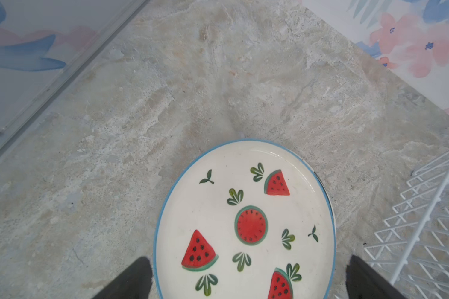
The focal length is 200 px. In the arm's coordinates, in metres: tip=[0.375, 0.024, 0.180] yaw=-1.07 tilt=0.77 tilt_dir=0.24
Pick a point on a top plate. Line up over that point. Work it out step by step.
Top plate: pixel (245, 241)
Where the gripper would land: (216, 236)
Gap right in the image ~ 0.033 m
Gap up in the image ~ -0.006 m
Image right, in the arm's axes = (cos(yaw), sin(yaw)) = (cos(-1.07), sin(-1.07)) = (0.480, -0.877)
Image up, in the arm's axes = (-sin(yaw), cos(yaw)) = (0.877, 0.480)
Move = gap right * image right + gap up * image up = 0.033 * (0.480, -0.877) + (-0.006) * (0.877, 0.480) = (0.011, -0.032) m
Target = tip + move = (0.375, 0.024) + (0.011, -0.032) = (0.386, -0.008) m
Distance to move = sqrt(0.011**2 + (-0.032)**2) = 0.034 m
Already lined up (within 0.02 m)? 0.034 >= 0.02, so no
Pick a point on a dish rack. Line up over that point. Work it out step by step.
Dish rack: pixel (448, 262)
Where the gripper would land: (216, 236)
Gap right in the image ~ 0.390 m
Gap up in the image ~ -0.053 m
Image right, in the arm's axes = (cos(yaw), sin(yaw)) = (cos(-1.07), sin(-1.07)) = (0.480, -0.877)
Image up, in the arm's axes = (-sin(yaw), cos(yaw)) = (0.877, 0.480)
Move = gap right * image right + gap up * image up = 0.390 * (0.480, -0.877) + (-0.053) * (0.877, 0.480) = (0.141, -0.367) m
Target = tip + move = (0.375, 0.024) + (0.141, -0.367) = (0.516, -0.343) m
Distance to move = sqrt(0.141**2 + (-0.367)**2) = 0.393 m
Already lined up (within 0.02 m)? 0.393 >= 0.02, so no
